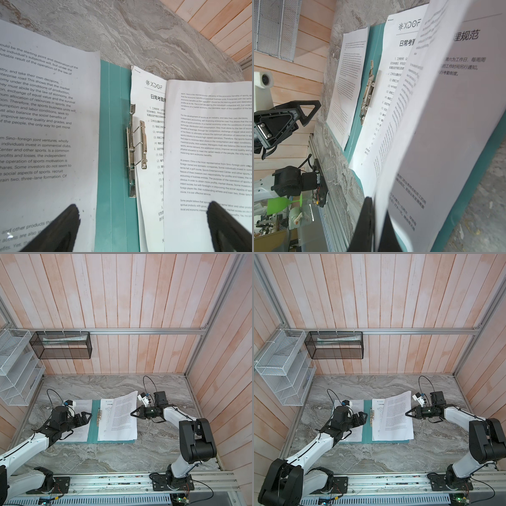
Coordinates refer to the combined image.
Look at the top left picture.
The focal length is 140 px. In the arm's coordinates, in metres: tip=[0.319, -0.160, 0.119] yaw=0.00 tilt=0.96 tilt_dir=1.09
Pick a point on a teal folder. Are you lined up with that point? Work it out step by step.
Teal folder: pixel (114, 130)
Spot straight below the gripper: (93, 199)
Gap right in the picture ≈ 0.020 m
Gap up in the picture ≈ 0.088 m
Picture right, in the arm's axes = (cos(yaw), sin(yaw)) = (cos(0.00), sin(0.00)) = (1.000, 0.000)
Picture up, in the arm's axes = (-sin(yaw), cos(yaw)) = (0.000, 1.000)
Move = gap right × picture right + gap up × picture up = 0.020 × (1.000, 0.000) + 0.088 × (0.000, 1.000) = (0.020, 0.088) m
Goal = tip + move = (0.319, -0.160) + (0.020, 0.088) = (0.339, -0.072) m
Length of the move = √(0.020² + 0.088²) = 0.090 m
Lined up (within 0.02 m)? 0.090 ≥ 0.02, so no
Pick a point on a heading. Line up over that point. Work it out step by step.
Heading: pixel (158, 98)
Spot straight below the gripper: (93, 199)
Gap right in the picture ≈ 0.107 m
Gap up in the picture ≈ 0.168 m
Picture right, in the arm's axes = (cos(yaw), sin(yaw)) = (cos(0.00), sin(0.00)) = (1.000, 0.000)
Picture up, in the arm's axes = (-sin(yaw), cos(yaw)) = (0.000, 1.000)
Move = gap right × picture right + gap up × picture up = 0.107 × (1.000, 0.000) + 0.168 × (0.000, 1.000) = (0.107, 0.168) m
Goal = tip + move = (0.319, -0.160) + (0.107, 0.168) = (0.426, 0.008) m
Length of the move = √(0.107² + 0.168²) = 0.199 m
Lined up already (within 0.02 m)? 0.199 ≥ 0.02, so no
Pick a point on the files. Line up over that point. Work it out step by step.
Files: pixel (10, 109)
Spot straight below the gripper: (93, 199)
Gap right in the picture ≈ -0.100 m
Gap up in the picture ≈ 0.087 m
Picture right, in the arm's axes = (cos(yaw), sin(yaw)) = (cos(0.00), sin(0.00)) = (1.000, 0.000)
Picture up, in the arm's axes = (-sin(yaw), cos(yaw)) = (0.000, 1.000)
Move = gap right × picture right + gap up × picture up = -0.100 × (1.000, 0.000) + 0.087 × (0.000, 1.000) = (-0.100, 0.087) m
Goal = tip + move = (0.319, -0.160) + (-0.100, 0.087) = (0.219, -0.073) m
Length of the move = √((-0.100)² + 0.087²) = 0.133 m
Lined up already (within 0.02 m)? 0.133 ≥ 0.02, so no
